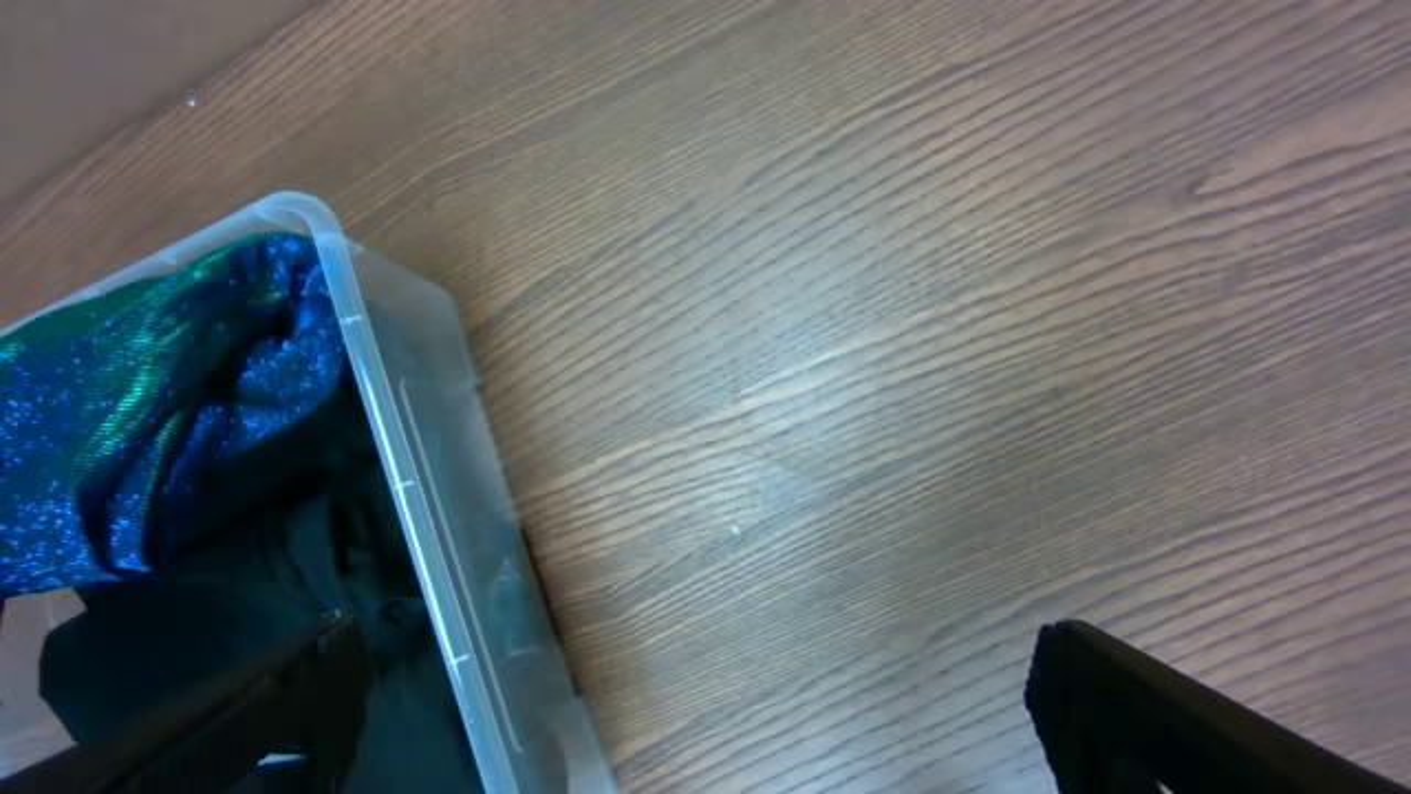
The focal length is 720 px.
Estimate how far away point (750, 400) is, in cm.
42.3
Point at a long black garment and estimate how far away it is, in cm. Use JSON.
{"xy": [305, 559], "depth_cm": 36.6}
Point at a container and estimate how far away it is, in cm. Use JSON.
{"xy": [536, 748], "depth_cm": 35.6}
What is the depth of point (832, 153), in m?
0.419
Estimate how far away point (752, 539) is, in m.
0.420
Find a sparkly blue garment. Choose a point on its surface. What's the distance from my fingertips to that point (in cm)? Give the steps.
Where the fingertips would meet: at (697, 656), depth ≈ 9.5 cm
Sparkly blue garment: at (164, 373), depth ≈ 32.8 cm
Ahead = object depth - fingertip depth = 32.8 - 9.5 = 23.3 cm
Right of the fingertips ≈ -24.7 cm
Down from the fingertips ≈ -4.4 cm
Total distance = √(ahead² + right² + down²) = √(23.3² + (-24.7)² + (-4.4)²) = 34.2 cm
